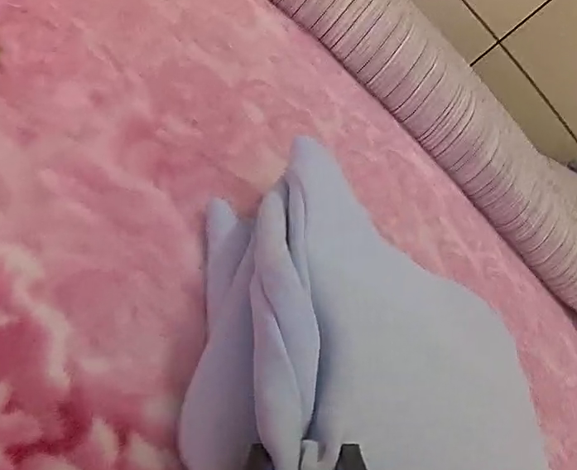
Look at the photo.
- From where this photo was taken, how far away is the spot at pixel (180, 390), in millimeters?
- 209 millimeters
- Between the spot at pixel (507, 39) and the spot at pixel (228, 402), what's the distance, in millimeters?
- 2413 millimeters
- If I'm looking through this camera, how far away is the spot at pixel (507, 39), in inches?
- 89.1 inches
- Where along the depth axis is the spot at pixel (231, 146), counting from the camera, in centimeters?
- 40.4 centimeters
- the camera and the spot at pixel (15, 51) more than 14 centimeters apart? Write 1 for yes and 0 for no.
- 1
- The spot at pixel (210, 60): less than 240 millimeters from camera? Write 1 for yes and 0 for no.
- 0
